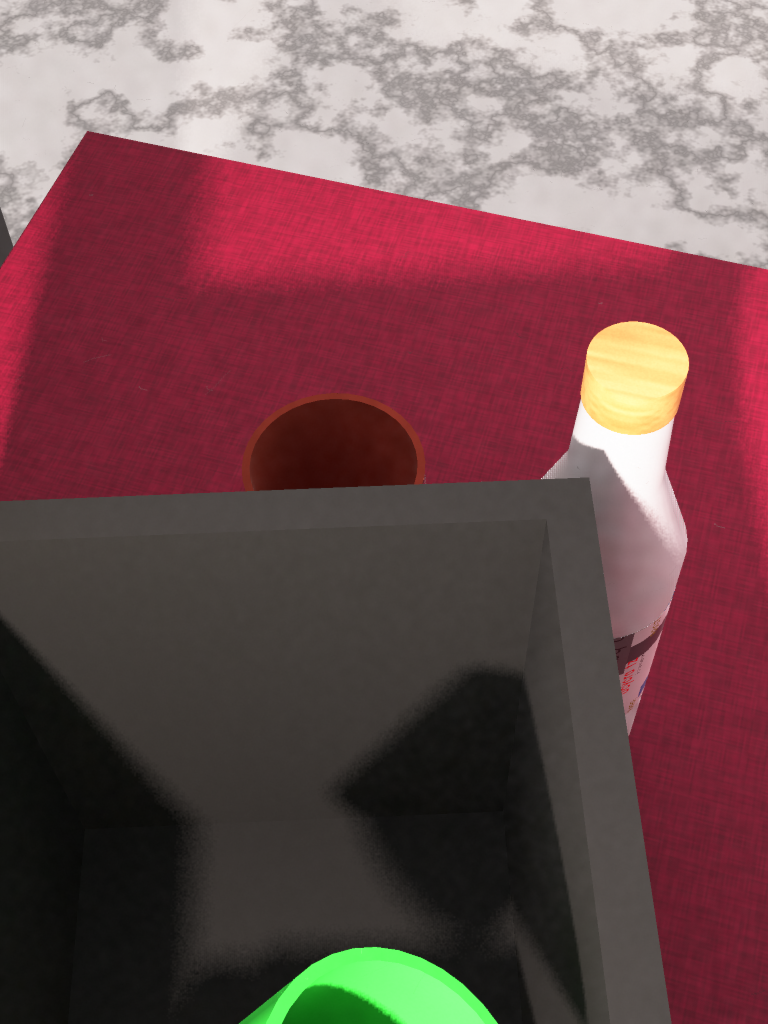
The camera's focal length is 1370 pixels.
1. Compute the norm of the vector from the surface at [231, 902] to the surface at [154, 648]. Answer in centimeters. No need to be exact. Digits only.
16
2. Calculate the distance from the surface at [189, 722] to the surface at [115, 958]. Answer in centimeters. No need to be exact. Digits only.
12
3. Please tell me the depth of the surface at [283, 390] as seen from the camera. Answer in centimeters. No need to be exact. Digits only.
70
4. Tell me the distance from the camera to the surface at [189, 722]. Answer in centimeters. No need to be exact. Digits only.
49
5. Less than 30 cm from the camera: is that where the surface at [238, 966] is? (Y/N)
N
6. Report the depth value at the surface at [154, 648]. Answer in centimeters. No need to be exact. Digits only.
44
